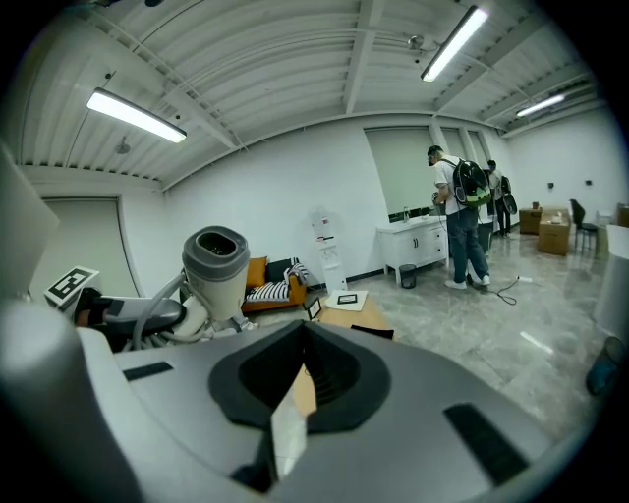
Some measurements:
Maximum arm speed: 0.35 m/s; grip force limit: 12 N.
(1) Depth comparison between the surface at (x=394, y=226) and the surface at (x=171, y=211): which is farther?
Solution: surface at (x=171, y=211)
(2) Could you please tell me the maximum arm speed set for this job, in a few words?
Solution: 0.35 m/s
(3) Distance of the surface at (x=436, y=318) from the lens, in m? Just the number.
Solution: 1.04
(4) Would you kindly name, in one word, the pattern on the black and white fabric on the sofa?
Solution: Stripes
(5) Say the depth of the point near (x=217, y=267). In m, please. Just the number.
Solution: 0.13
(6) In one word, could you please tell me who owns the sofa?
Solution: Unknown
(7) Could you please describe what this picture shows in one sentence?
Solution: A wide-angle view from a robot's gripper shows a bright white room with a sofa, a white cabinet, cardboard boxes and people wearing backpacks.
